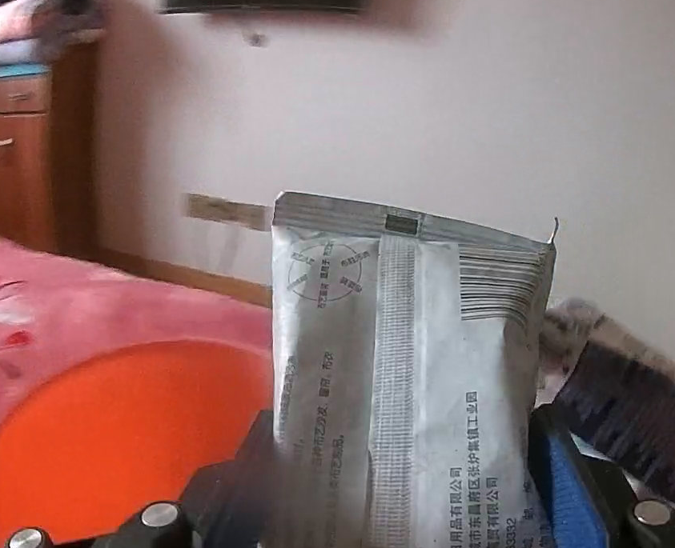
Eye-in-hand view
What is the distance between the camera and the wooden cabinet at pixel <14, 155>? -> 160.6 centimeters
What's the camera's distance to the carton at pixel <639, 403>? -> 11.6 centimeters
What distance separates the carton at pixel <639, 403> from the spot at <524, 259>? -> 5.4 centimeters
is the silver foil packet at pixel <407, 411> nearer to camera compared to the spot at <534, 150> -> yes
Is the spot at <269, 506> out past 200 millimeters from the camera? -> no
